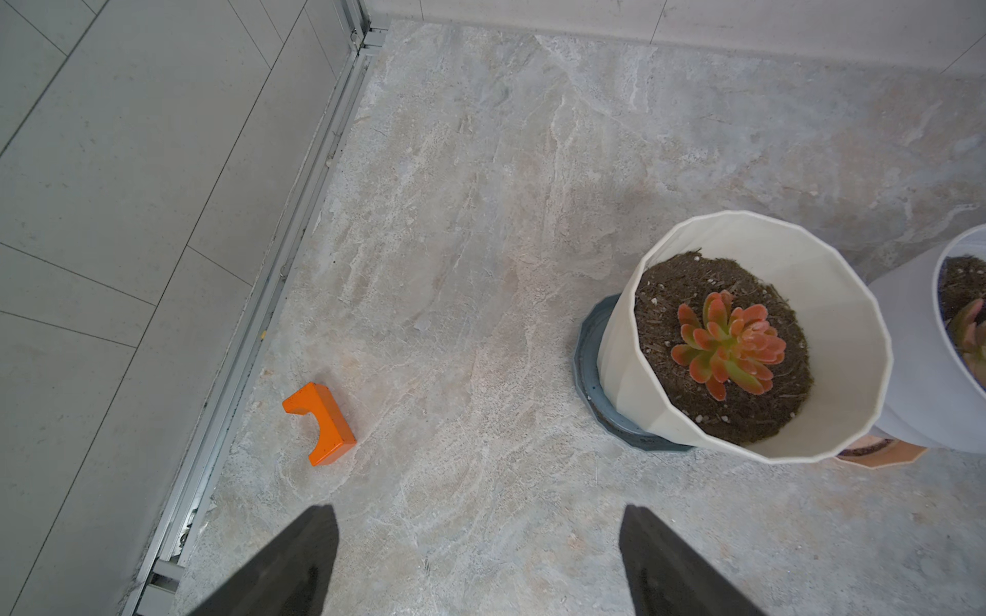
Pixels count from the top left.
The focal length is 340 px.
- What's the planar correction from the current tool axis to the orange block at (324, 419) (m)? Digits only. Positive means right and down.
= (-0.128, 0.107)
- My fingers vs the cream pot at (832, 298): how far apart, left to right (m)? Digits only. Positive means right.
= 0.214
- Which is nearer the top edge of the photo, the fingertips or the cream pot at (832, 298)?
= The cream pot at (832, 298).
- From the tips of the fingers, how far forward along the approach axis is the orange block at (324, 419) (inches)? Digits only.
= 6.3
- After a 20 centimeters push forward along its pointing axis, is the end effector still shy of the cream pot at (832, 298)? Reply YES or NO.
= NO.
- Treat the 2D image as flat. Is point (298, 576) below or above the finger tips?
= Below.
